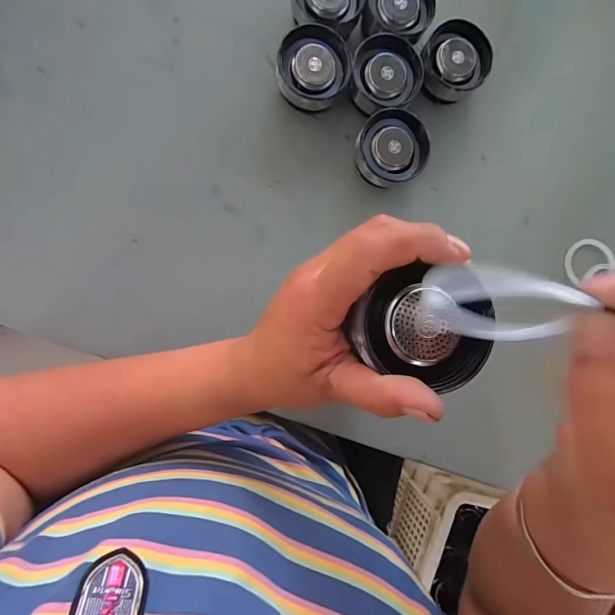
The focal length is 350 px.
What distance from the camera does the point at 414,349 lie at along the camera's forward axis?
0.573 ft

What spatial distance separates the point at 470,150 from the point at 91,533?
0.448 m

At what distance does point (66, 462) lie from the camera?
23.5cm

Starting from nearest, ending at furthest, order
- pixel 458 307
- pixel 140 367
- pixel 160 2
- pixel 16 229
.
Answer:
pixel 458 307 < pixel 140 367 < pixel 16 229 < pixel 160 2

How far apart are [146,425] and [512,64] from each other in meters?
0.488

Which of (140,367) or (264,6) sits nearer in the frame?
(140,367)

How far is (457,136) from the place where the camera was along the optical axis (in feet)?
1.246

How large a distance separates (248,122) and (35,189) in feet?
0.655

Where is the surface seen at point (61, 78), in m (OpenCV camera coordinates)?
(-0.221, -0.206, 0.318)

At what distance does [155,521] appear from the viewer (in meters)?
0.185

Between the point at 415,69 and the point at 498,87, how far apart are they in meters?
0.108

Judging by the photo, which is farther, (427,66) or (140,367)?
(427,66)

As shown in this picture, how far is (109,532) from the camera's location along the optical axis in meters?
0.179

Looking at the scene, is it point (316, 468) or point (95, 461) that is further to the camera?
point (316, 468)

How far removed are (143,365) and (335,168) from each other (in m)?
0.248

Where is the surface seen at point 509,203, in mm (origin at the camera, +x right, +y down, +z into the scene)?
(214, -110, 376)

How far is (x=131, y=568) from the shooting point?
0.162m

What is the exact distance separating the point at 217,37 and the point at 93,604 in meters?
0.437

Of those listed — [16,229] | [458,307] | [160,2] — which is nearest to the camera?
[458,307]

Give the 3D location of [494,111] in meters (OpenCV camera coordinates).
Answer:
(0.201, -0.210, 0.379)

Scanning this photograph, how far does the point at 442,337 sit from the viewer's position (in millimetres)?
177

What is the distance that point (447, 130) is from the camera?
37.9 centimetres

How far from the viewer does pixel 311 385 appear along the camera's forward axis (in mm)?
190
